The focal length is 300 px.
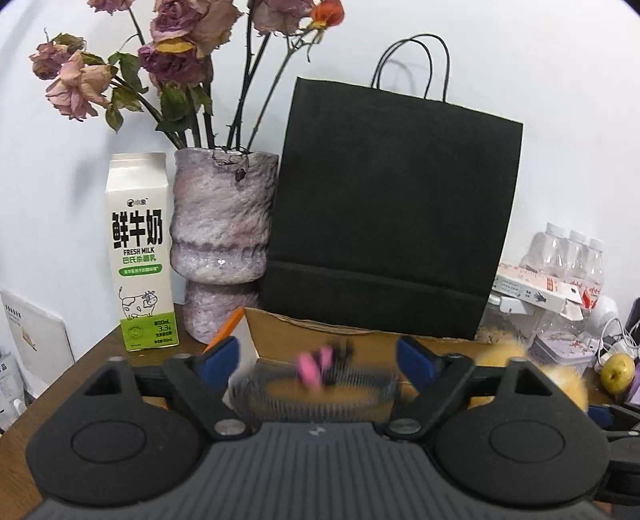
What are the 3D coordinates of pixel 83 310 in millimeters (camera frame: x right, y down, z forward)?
(-530, 97, 514)

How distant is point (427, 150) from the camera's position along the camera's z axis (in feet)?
0.884

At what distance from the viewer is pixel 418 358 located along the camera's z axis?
0.118 metres

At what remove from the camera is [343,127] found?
27.4 cm

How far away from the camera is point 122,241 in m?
0.268

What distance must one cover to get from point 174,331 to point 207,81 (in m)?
0.287

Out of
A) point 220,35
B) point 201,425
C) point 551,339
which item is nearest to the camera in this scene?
point 201,425

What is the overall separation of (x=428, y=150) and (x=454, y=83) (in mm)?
177

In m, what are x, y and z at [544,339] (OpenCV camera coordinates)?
(0.336, 0.107, 0.342)

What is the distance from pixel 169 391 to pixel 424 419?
74 millimetres

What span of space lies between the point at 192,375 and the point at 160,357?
289mm

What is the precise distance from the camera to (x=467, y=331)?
0.315 m

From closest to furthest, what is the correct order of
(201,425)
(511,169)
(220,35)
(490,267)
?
(201,425) → (220,35) → (511,169) → (490,267)

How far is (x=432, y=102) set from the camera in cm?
25.6

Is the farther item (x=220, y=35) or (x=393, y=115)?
(x=393, y=115)

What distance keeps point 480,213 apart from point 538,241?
0.681 ft

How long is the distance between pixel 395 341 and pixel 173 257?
267mm

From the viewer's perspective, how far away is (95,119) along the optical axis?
1.262 ft

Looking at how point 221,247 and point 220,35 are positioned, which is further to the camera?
point 221,247

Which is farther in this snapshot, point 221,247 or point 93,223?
point 93,223

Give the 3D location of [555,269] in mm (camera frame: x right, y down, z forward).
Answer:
(387, 4, 375)

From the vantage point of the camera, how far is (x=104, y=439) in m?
0.044

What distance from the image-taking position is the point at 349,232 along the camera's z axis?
30.2 cm
